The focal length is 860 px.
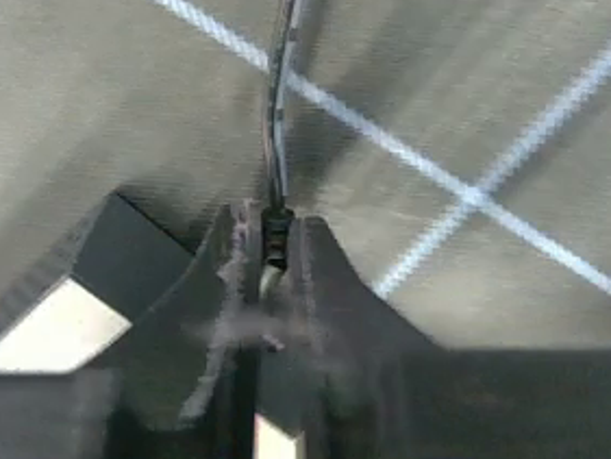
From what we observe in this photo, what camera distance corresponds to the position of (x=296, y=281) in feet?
0.366

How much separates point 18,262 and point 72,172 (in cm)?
2.7

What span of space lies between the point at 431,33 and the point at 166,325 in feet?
0.223

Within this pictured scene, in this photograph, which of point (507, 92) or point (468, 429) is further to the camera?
point (507, 92)

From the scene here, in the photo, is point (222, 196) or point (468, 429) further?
point (222, 196)

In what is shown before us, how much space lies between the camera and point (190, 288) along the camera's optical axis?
0.108 meters

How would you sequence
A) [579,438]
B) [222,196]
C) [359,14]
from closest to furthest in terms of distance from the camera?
[579,438]
[359,14]
[222,196]

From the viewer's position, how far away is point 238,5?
136 mm

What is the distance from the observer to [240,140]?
0.497 ft

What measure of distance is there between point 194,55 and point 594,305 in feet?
0.289

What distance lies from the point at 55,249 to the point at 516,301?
0.090m

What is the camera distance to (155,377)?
0.267ft

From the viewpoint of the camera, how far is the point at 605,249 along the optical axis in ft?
0.514

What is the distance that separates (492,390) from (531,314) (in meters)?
0.138

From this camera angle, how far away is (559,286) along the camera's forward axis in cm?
16.3

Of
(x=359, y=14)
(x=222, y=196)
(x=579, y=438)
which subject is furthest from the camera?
(x=222, y=196)

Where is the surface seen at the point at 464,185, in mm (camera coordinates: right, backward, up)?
(28, -152, 8)

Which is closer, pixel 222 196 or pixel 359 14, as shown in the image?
pixel 359 14

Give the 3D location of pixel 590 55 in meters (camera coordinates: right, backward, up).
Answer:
(0.046, -0.135, 0.028)

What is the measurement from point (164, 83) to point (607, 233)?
0.273 ft

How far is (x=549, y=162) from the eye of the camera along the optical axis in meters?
0.147

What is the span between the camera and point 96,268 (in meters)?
0.147

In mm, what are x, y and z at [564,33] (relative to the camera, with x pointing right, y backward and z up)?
(41, -133, 31)
